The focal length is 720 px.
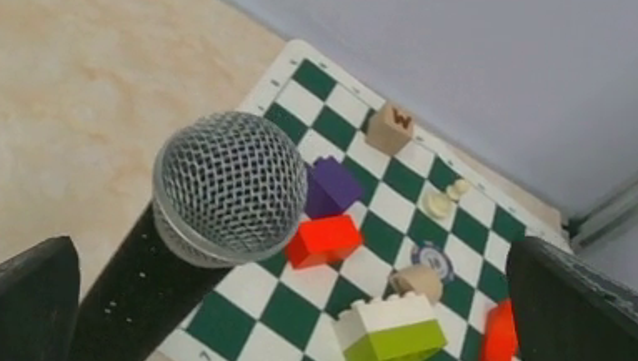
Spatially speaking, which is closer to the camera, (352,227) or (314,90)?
(352,227)

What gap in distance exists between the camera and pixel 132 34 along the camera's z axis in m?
0.553

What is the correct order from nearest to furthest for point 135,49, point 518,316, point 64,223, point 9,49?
point 518,316 → point 64,223 → point 9,49 → point 135,49

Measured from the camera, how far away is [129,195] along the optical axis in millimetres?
471

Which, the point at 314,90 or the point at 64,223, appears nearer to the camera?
the point at 64,223

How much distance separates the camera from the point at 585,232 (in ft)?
2.432

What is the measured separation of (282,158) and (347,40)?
0.454 metres

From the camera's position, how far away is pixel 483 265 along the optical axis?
2.018 feet

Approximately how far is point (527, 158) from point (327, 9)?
251 mm

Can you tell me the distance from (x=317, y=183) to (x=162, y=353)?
16.9 cm

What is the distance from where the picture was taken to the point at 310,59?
65.0 cm

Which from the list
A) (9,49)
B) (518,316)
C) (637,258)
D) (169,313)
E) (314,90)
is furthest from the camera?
(637,258)

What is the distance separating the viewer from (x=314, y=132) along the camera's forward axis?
59.8cm

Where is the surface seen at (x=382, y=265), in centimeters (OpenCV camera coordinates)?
(4.8, 6.4, 55.4)

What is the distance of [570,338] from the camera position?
4.55 inches

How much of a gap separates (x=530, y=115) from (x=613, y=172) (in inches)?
4.22

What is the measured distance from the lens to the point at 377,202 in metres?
0.589

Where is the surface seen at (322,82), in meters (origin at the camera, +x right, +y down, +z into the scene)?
(0.003, -0.088, 0.639)

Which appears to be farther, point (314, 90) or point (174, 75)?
point (314, 90)

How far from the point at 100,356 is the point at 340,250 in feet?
0.784

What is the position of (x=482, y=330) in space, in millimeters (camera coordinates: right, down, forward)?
(128, 117, 570)

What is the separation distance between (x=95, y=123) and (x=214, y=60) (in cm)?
13.1

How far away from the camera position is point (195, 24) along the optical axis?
1.961ft
